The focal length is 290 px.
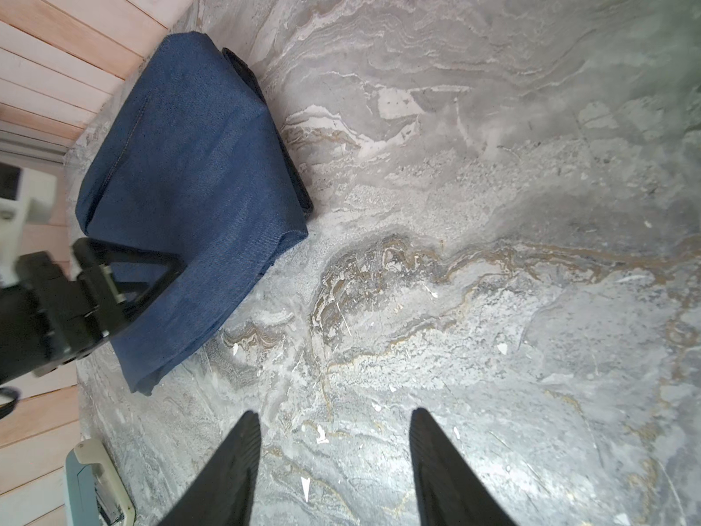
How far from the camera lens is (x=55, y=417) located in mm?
540

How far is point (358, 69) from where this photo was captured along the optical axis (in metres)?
0.22

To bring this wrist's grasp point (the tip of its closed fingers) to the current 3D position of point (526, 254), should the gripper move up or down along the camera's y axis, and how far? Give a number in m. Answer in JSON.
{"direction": "up", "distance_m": 0.054}

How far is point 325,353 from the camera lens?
244mm

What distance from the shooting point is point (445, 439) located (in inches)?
3.11

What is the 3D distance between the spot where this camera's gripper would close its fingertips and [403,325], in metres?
0.12

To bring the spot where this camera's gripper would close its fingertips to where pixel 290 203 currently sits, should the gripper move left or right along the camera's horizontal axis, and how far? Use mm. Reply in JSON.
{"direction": "left", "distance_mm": 42}

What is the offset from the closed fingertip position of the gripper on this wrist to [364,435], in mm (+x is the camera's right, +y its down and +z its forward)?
(14, 73, 131)

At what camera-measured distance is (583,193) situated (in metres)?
0.16

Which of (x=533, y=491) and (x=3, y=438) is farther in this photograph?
(x=3, y=438)

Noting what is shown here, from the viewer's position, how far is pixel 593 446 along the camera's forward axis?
6.25 inches

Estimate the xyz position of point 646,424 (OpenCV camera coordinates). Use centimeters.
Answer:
(14.0, 7.2, 14.9)

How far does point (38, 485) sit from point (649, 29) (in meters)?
0.94

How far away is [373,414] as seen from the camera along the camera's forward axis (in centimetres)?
22.2

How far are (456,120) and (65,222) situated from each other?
75.4cm

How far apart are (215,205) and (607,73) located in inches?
10.67

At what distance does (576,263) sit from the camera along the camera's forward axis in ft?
0.53

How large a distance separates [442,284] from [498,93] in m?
0.11

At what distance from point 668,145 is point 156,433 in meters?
0.55

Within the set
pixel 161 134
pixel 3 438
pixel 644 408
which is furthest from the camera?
pixel 3 438

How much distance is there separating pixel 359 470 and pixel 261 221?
0.19 m

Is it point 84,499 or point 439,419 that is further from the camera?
point 84,499

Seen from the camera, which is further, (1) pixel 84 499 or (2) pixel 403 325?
(1) pixel 84 499

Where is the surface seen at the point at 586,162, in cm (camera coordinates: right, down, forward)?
(12.2, -4.8, 15.8)

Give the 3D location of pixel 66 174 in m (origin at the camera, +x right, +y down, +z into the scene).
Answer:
(-0.584, -0.169, 0.569)

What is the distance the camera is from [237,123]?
23.9cm

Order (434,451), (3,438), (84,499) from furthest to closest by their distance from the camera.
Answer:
1. (3,438)
2. (84,499)
3. (434,451)
